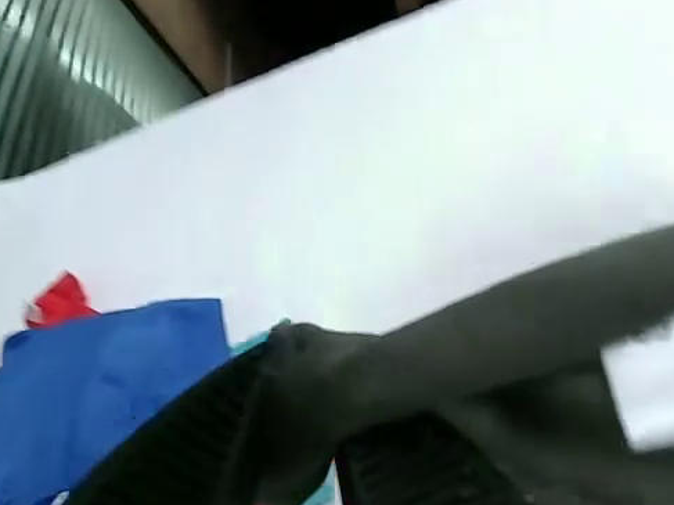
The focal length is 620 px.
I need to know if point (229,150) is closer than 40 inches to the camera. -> Yes.
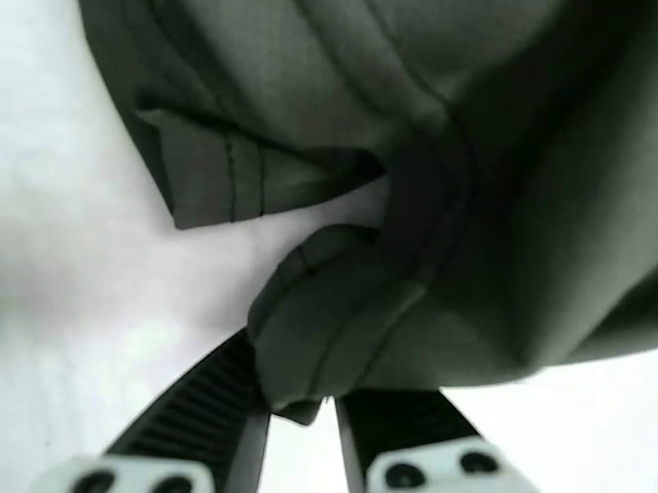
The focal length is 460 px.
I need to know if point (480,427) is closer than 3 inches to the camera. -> No.
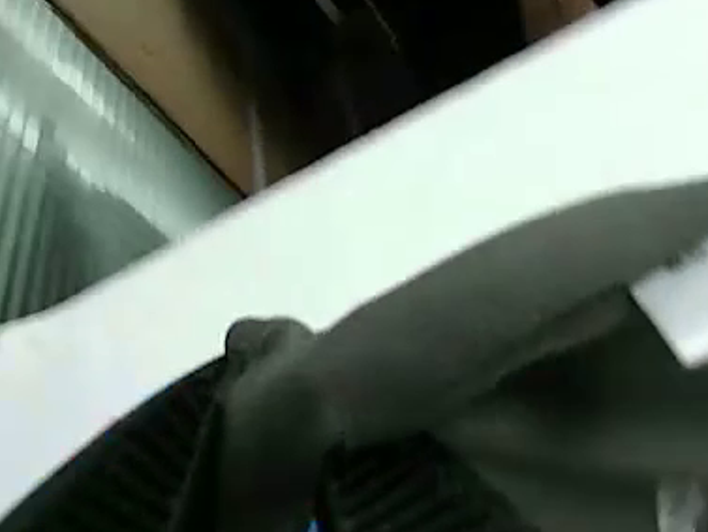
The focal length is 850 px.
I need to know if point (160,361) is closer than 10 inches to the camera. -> No.
